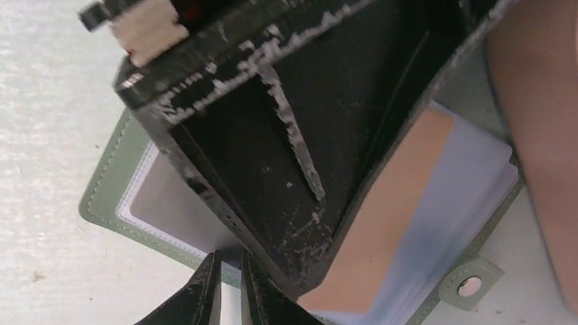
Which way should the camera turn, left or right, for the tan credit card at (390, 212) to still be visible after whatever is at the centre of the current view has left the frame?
right

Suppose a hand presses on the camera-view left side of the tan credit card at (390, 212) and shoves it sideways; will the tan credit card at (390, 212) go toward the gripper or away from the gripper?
away from the gripper

